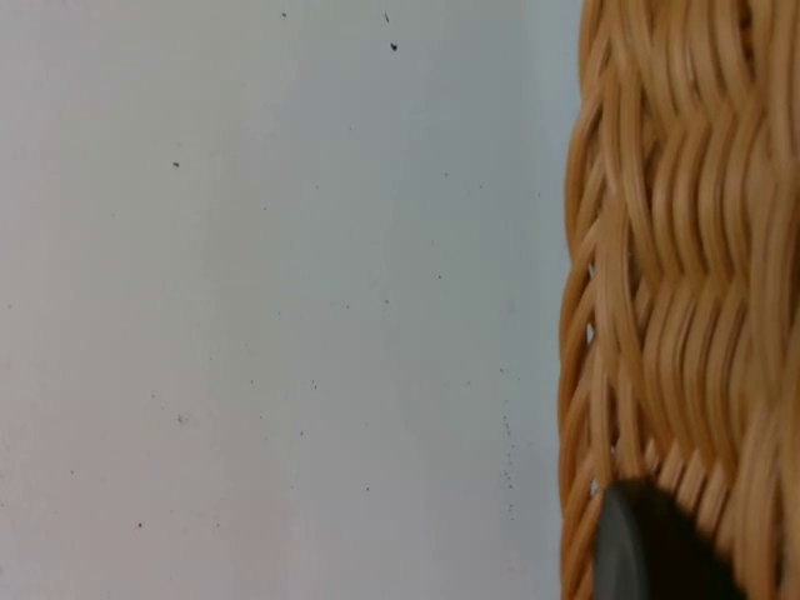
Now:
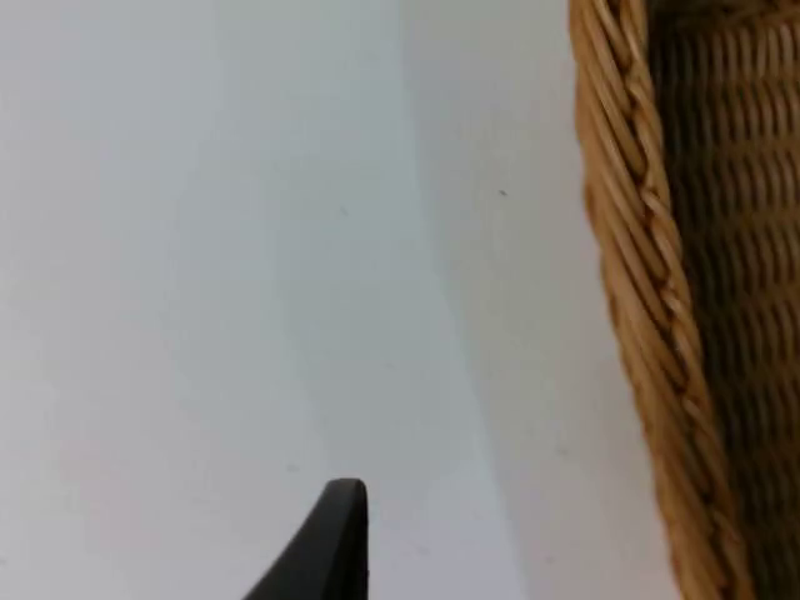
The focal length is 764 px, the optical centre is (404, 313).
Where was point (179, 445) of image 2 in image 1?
out of view
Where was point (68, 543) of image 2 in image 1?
out of view
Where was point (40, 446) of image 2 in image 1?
out of view
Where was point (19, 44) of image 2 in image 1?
out of view
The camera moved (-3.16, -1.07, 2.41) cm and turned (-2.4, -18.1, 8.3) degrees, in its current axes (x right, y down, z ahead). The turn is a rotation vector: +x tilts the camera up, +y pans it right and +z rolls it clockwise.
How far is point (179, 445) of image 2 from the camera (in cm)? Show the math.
Same point in image 1: out of view, so can't triangulate
Depth by eye ≈ 21.9 cm
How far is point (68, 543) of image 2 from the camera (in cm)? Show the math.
Same point in image 1: out of view, so can't triangulate
Depth by eye ≈ 21.6 cm
